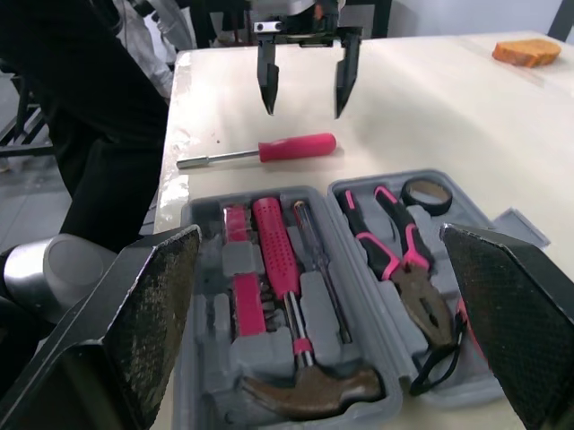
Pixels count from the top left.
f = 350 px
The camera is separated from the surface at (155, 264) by 7.0 cm.
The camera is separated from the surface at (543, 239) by 24.3 cm.
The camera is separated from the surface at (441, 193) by 30.7 cm.
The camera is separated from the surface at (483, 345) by 7.9 cm.
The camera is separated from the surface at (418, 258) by 24.9 cm.
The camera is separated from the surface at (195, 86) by 56.2 cm.
